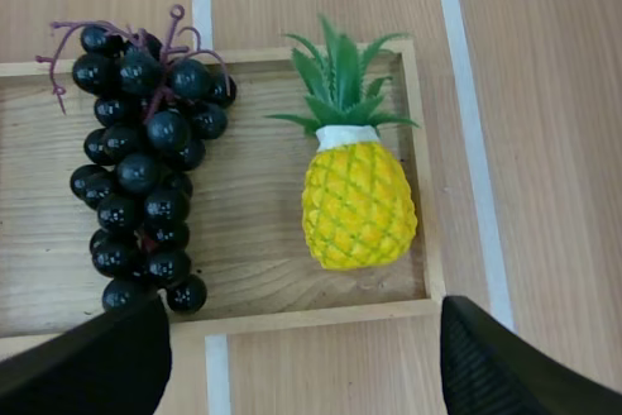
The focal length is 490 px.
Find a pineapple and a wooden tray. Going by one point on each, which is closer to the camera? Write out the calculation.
Pineapple: pixel (360, 223), depth ≈ 22.6 cm
Wooden tray: pixel (25, 280), depth ≈ 26.8 cm
Depths: 22.6 < 26.8
Closer to the camera: pineapple
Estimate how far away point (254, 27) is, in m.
0.316
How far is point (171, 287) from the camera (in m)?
0.237
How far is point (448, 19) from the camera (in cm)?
32.4
